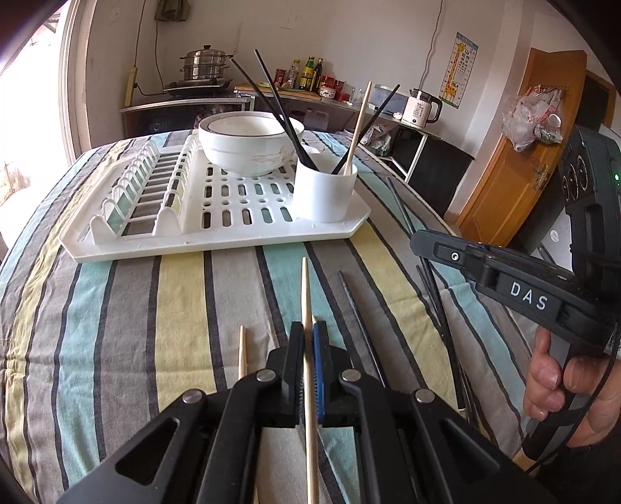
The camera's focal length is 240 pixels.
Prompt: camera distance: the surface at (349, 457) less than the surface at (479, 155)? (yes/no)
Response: yes

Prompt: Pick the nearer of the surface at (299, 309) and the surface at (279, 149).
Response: the surface at (299, 309)

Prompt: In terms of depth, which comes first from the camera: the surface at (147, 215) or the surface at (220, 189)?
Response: the surface at (147, 215)

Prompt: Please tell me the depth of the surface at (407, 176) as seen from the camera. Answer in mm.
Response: 1371 mm

